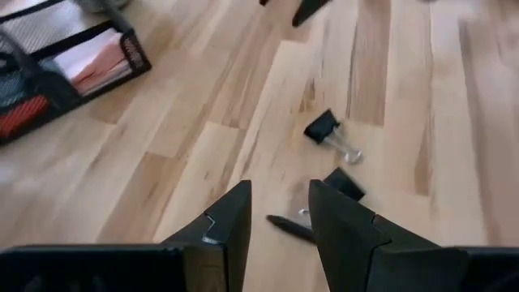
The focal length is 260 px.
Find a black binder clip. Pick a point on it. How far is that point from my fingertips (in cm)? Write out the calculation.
Where the fingertips would meet: pixel (285, 194), depth ≈ 11.0 cm
Black binder clip: pixel (321, 130), depth ≈ 26.1 cm
Ahead = object depth − fingertip depth = 26.1 − 11.0 = 15.1 cm
Right of the fingertips ≈ 5.0 cm
Down from the fingertips ≈ -3.6 cm
Distance = √(ahead² + right² + down²) = √(15.1² + 5.0² + (-3.6)²) = 16.3 cm
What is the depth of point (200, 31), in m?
0.344
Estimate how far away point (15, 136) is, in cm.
26.1
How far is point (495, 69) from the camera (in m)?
0.317
